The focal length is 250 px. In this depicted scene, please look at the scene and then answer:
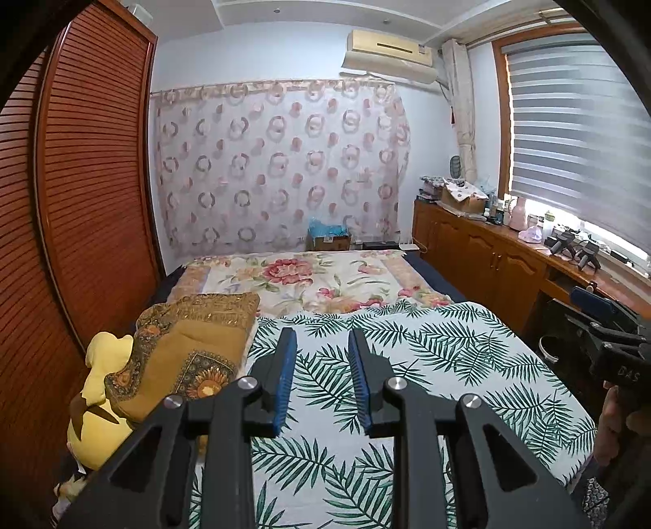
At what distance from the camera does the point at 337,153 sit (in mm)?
1974

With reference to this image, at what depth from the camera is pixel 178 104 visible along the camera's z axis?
1504 mm

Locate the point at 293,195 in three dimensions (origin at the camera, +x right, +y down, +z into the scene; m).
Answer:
(-0.249, -0.636, 2.058)

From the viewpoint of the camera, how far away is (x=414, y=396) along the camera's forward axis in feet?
0.226

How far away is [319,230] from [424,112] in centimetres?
155.3

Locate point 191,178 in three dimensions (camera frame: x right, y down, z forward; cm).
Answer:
(-110.8, -77.4, 180.9)

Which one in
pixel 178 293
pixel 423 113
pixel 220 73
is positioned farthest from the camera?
pixel 423 113

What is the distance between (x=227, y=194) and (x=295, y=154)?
0.658m

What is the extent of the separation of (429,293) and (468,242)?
0.776m

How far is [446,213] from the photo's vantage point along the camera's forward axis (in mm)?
1809

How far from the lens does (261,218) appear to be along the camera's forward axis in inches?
81.71

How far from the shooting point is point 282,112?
1745mm

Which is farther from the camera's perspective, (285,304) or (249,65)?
(249,65)

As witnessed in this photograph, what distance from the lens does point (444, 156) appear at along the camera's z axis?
83.48 inches

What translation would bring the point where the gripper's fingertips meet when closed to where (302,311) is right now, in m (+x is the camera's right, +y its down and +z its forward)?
(-0.077, 0.123, 0.828)

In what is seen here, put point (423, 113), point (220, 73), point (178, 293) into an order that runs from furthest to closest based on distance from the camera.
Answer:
1. point (423, 113)
2. point (220, 73)
3. point (178, 293)

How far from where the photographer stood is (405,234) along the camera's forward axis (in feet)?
7.852

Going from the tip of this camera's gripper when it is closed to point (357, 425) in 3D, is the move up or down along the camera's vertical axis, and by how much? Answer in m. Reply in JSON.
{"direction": "down", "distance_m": 0.165}

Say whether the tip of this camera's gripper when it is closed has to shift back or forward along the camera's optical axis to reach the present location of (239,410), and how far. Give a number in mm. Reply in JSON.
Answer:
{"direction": "back", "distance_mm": 67}

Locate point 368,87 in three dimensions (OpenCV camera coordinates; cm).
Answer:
(39.5, -159.6, 173.7)

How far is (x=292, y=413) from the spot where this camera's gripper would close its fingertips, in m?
0.228

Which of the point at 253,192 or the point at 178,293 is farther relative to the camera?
the point at 253,192

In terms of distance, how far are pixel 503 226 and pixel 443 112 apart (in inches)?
52.40

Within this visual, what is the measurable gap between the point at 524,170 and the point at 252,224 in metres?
2.318

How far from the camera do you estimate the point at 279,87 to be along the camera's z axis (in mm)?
1639

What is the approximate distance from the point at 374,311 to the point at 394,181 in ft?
5.192

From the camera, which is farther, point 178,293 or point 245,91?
point 245,91
